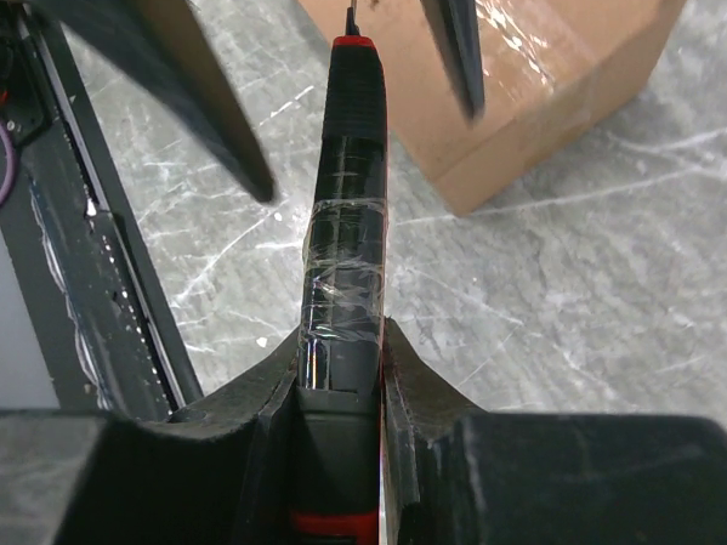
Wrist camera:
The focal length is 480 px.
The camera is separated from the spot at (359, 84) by 126 mm.
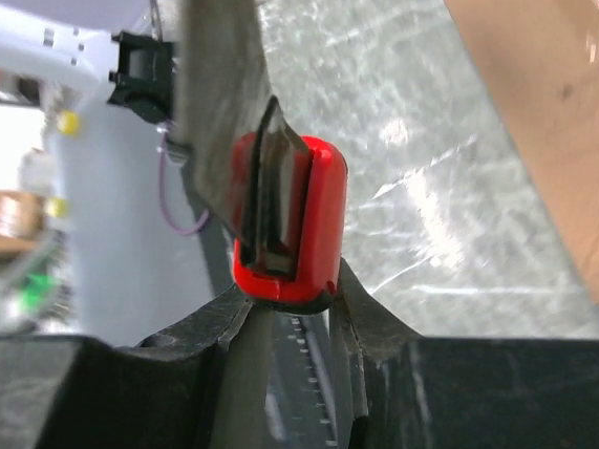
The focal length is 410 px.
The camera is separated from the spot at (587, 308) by 292 mm.
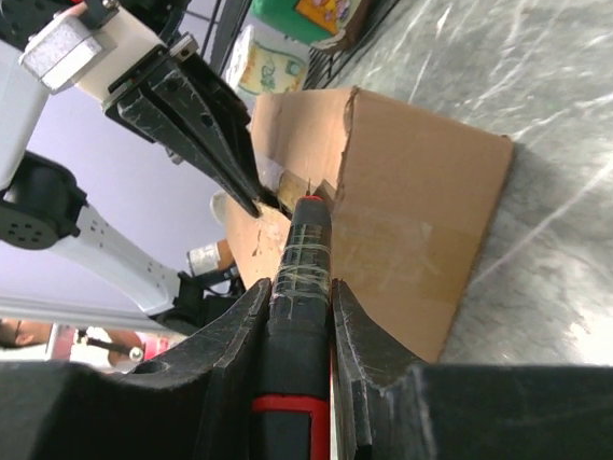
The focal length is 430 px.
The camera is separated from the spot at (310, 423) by 101 mm.
